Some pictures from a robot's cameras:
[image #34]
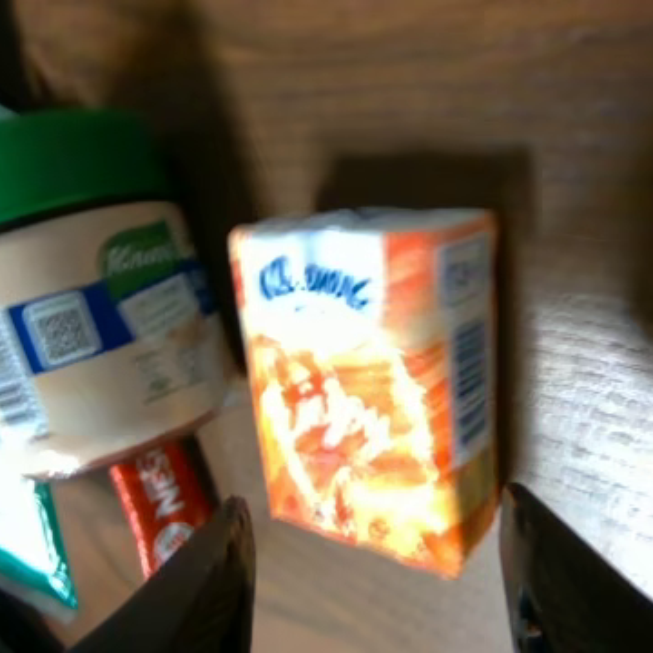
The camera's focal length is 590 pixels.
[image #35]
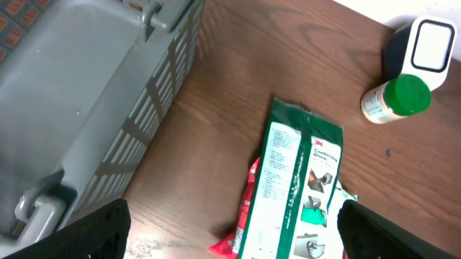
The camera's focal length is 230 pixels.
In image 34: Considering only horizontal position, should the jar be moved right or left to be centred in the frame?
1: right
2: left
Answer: 1
